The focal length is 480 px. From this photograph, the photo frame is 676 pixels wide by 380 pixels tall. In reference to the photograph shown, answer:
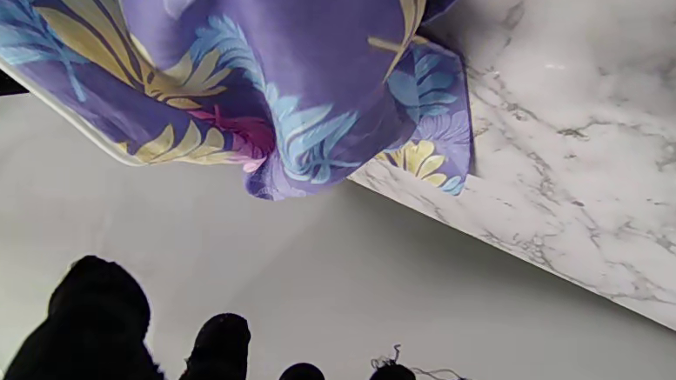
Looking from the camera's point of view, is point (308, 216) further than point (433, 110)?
Yes

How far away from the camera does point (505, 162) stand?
0.31 meters

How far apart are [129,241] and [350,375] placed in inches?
12.90

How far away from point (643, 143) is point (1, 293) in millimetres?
723

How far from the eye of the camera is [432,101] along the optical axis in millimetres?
262

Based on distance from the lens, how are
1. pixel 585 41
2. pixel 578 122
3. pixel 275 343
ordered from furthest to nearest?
pixel 275 343
pixel 578 122
pixel 585 41

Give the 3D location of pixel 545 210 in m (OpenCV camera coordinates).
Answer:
(0.142, 0.015, 0.347)

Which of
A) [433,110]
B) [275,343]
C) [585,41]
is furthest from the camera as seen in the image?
[275,343]

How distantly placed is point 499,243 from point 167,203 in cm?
40.5

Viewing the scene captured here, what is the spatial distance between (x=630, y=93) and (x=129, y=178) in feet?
1.96

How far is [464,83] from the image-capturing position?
0.810ft

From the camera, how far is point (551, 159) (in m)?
0.28

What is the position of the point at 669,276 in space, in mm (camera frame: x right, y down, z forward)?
(224, 60, 347)

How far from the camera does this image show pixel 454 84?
0.815 feet

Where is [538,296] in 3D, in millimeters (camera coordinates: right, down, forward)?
(199, 108, 498)

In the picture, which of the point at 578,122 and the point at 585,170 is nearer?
the point at 578,122

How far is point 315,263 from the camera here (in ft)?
1.81

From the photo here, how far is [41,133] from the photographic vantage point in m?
0.74

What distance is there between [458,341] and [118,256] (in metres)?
0.42

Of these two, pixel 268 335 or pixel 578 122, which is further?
pixel 268 335

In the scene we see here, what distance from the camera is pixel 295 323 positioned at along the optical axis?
524 millimetres

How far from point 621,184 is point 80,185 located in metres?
0.65

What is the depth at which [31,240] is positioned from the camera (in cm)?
62.9
